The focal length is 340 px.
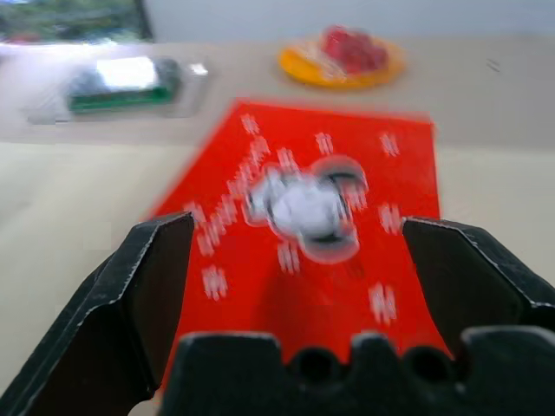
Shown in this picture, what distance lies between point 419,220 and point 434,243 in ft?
0.035

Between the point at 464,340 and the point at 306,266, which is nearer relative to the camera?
the point at 464,340

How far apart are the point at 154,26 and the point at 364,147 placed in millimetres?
883

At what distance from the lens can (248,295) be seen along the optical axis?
0.464ft

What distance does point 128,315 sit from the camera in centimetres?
5.9

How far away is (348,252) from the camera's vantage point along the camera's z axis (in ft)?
0.536

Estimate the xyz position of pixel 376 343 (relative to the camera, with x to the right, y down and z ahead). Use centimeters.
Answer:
(1.6, 2.2, 5.4)

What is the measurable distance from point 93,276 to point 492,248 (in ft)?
0.261

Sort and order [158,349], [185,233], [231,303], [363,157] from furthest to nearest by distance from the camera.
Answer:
[363,157]
[231,303]
[185,233]
[158,349]

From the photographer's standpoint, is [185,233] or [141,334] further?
[185,233]

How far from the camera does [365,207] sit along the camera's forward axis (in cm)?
17.5

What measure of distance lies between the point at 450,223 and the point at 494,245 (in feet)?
0.044

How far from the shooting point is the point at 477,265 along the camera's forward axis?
6.9 cm

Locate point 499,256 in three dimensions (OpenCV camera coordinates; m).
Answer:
(0.046, 0.010, 0.068)

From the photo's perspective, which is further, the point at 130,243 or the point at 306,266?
the point at 306,266

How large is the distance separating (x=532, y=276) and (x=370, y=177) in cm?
12.9

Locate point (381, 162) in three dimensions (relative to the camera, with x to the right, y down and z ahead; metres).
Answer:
(0.062, -0.026, 0.195)

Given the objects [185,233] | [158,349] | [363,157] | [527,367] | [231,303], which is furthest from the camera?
[363,157]

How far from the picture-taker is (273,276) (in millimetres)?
149

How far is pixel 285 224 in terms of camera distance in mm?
176

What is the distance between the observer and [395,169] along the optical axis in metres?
0.191

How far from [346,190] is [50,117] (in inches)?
19.36

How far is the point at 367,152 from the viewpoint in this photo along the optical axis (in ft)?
0.661
